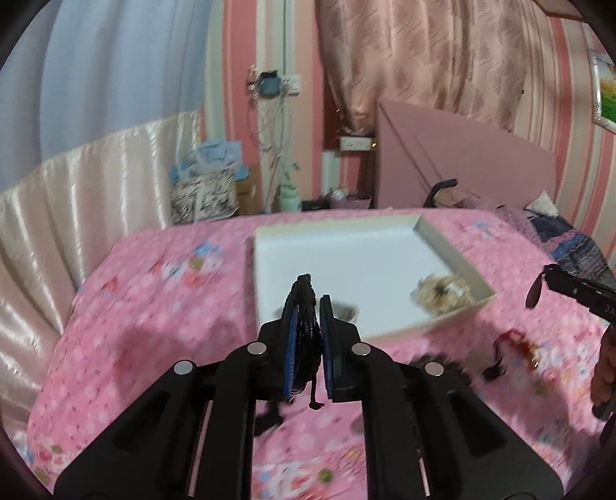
**For this image, determine the depth of the white tray near (379, 282).
A: 61 cm B: 34 cm**
B

**Which of the point at (307, 258) and the pink floral bedspread near (153, 307) is at the front, depth-wise?
A: the pink floral bedspread near (153, 307) B: the point at (307, 258)**
A

**What's the depth of the point at (270, 203) in this frame?
A: 245 cm B: 117 cm**
B

